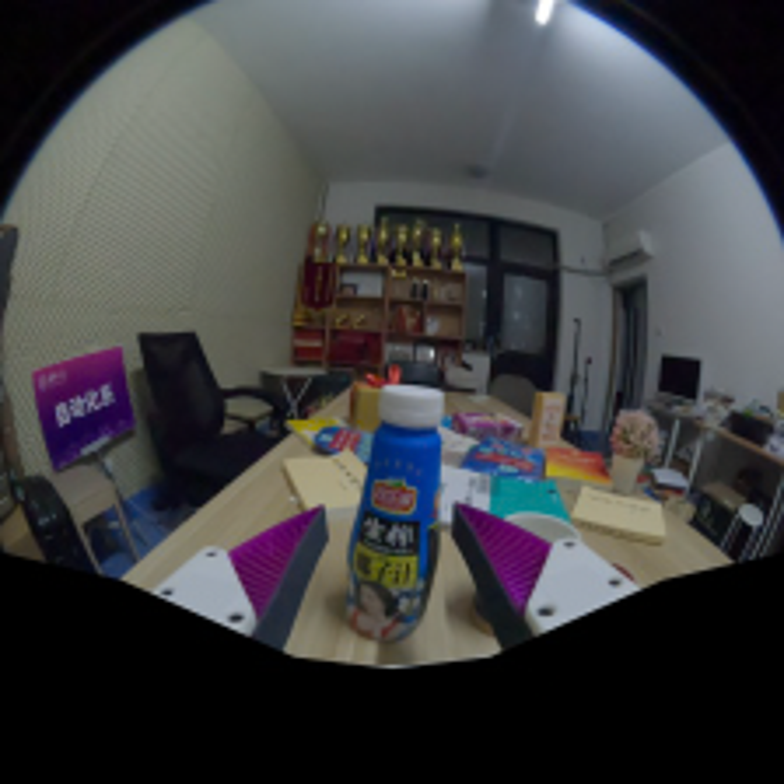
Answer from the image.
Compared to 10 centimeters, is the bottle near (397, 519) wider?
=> nope
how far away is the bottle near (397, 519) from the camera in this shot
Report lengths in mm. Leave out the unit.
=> 177
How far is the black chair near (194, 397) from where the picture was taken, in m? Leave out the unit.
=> 1.264
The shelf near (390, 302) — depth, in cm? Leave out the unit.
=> 311.9
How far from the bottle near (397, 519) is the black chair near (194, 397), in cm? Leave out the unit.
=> 146.3
